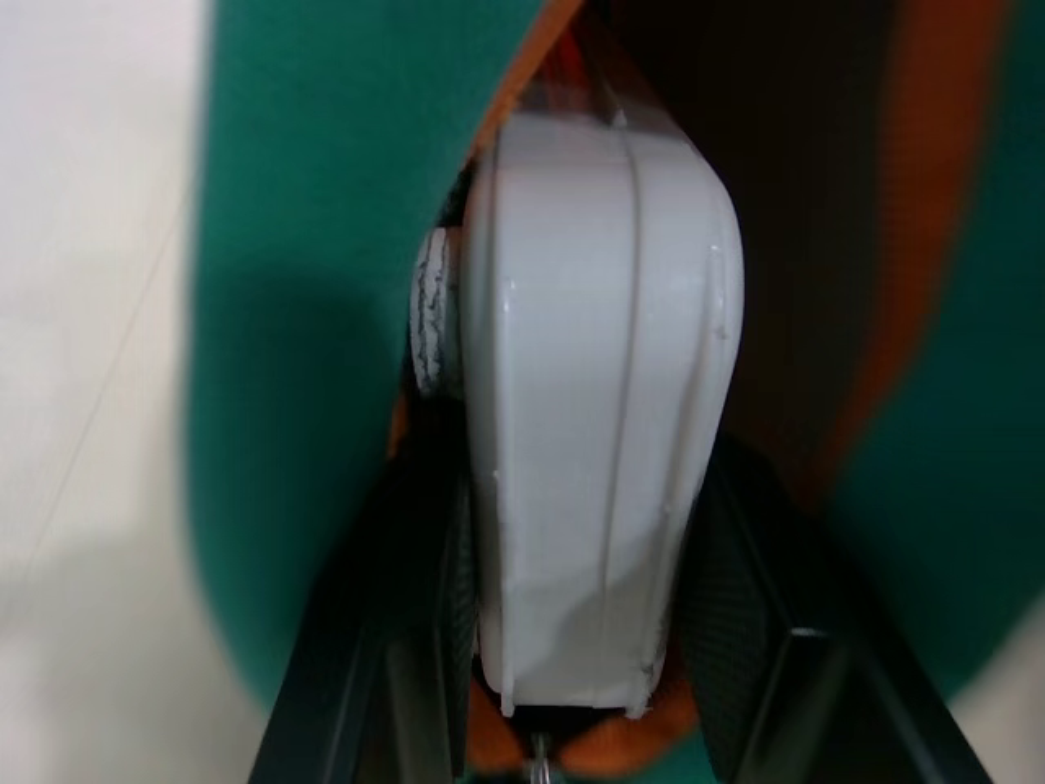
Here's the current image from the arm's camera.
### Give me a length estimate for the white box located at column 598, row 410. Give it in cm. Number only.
8.2

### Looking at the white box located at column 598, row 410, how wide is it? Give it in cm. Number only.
2.7

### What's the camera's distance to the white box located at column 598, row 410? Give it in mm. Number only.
65

